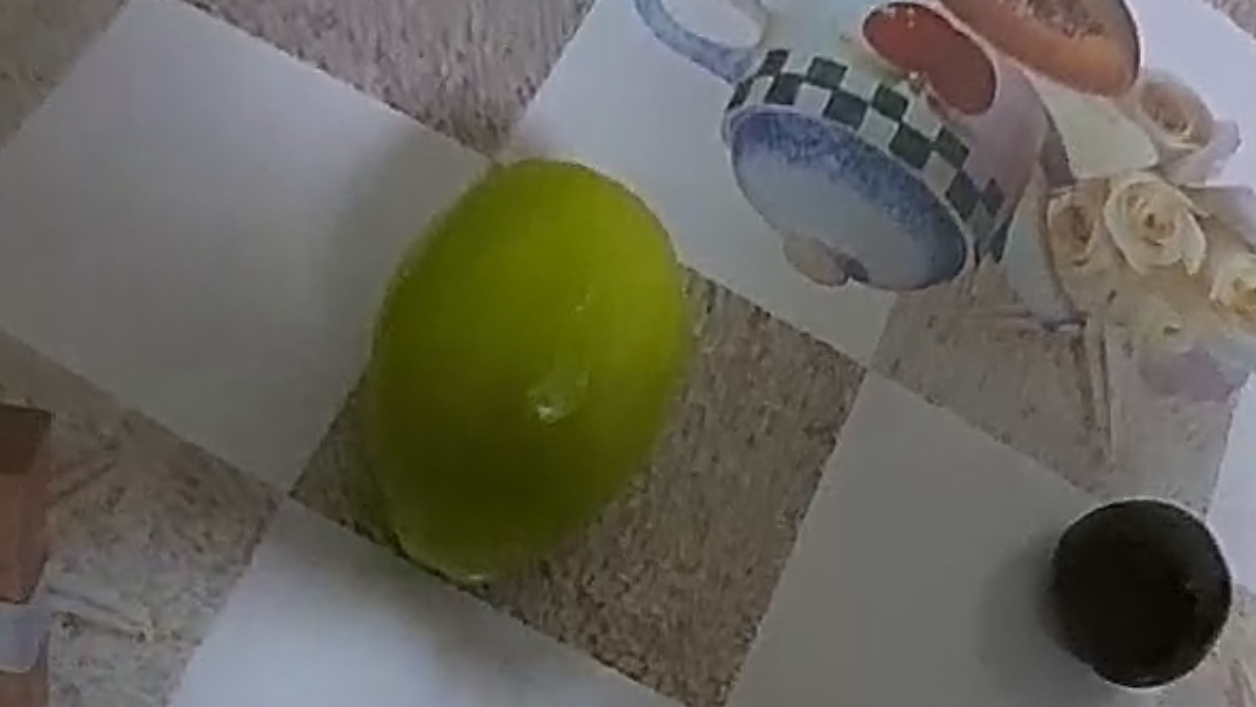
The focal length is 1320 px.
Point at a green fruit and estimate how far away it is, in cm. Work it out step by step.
Pixel: (526, 370)
Edge pixels: (423, 565), (615, 181)
Size in the image = sqrt((615 - 423)^2 + (565 - 181)^2) = 429 px
Actual size ≈ 5.4 cm
Distance from the camera = focal length * actual size / size in the image = 1320 * 5.4 / 429 = 16.6 cm
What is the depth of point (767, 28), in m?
0.220
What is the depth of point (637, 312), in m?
0.162
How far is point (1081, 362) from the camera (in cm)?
21.8
